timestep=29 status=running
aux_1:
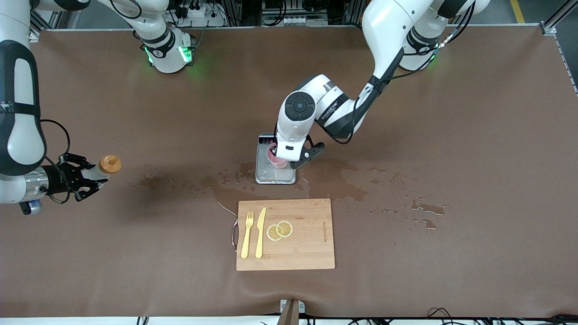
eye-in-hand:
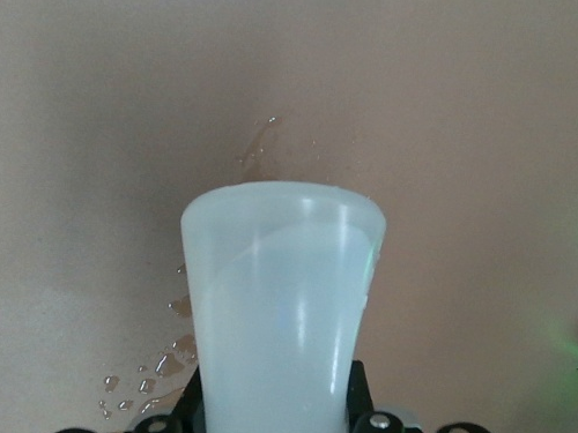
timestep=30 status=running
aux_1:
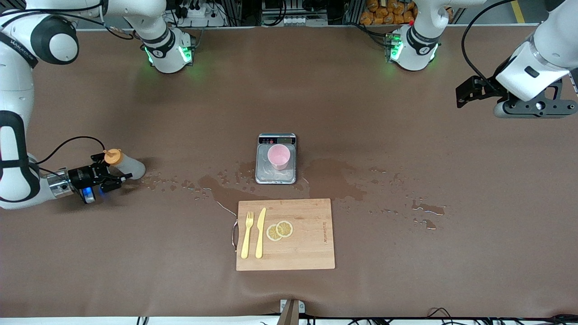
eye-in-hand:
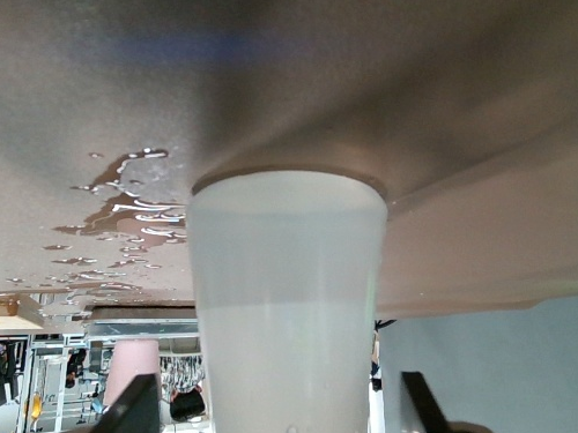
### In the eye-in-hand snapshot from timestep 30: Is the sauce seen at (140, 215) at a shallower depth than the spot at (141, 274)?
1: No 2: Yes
2

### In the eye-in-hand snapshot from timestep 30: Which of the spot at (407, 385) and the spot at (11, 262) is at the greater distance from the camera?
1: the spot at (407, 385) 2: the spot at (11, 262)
2

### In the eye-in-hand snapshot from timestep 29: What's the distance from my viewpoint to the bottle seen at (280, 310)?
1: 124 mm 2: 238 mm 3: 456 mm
1

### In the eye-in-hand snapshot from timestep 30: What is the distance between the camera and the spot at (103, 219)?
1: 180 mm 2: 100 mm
1

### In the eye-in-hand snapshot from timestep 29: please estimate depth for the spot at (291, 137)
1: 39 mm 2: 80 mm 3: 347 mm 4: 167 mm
3

